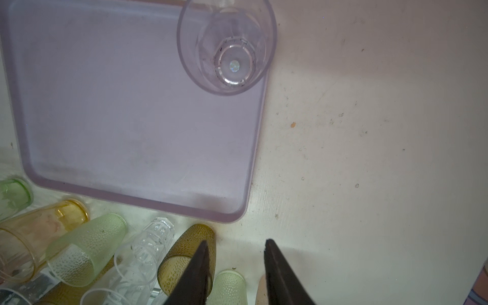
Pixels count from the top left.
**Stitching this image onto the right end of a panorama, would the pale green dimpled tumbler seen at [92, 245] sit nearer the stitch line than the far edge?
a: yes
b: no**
a

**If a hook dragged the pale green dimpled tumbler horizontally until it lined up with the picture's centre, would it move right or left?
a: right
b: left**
a

